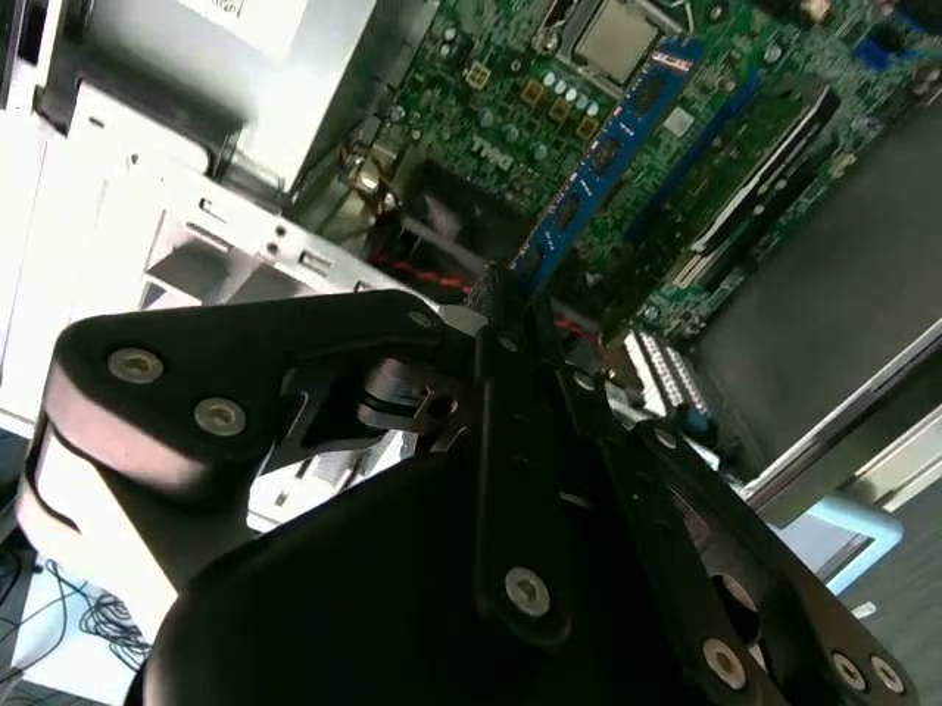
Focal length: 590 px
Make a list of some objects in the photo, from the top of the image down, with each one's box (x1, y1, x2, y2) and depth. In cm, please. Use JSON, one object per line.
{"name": "green motherboard", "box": [377, 0, 941, 338], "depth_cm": 32.2}
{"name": "black cable", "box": [79, 593, 150, 671], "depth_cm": 174.0}

